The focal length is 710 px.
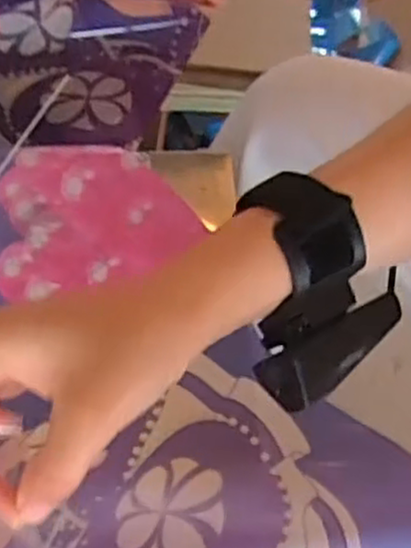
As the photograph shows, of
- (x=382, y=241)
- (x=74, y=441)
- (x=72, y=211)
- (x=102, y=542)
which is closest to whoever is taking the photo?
(x=74, y=441)

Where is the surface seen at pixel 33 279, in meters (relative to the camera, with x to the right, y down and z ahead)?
(-0.122, 0.005, 0.499)

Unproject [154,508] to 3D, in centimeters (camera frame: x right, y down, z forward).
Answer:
(-3.1, 14.2, 41.7)

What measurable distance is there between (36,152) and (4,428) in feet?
1.12

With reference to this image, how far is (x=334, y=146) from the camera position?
0.57 meters

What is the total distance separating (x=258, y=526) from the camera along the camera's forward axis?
40.9 centimetres

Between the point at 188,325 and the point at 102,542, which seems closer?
the point at 188,325

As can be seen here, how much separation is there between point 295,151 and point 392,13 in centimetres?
99.5

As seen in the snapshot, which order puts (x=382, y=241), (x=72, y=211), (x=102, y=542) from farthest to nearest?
(x=72, y=211) > (x=102, y=542) > (x=382, y=241)

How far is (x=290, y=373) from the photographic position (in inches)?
12.00

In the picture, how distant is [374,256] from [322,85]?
10.25 inches

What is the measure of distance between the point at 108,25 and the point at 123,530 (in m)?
0.48

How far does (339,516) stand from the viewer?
0.42m

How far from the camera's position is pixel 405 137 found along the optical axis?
1.033ft

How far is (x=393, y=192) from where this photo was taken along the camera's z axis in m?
0.31

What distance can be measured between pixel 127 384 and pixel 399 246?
0.14 metres

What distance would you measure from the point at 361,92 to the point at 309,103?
1.47 inches

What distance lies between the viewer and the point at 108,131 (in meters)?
0.77

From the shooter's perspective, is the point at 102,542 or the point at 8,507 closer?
the point at 8,507

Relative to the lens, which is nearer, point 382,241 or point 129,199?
point 382,241

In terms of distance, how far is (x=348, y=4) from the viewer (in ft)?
4.58

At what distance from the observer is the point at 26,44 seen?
0.69 m

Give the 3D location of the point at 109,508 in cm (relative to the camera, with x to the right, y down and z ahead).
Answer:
(-5.7, 14.1, 40.9)
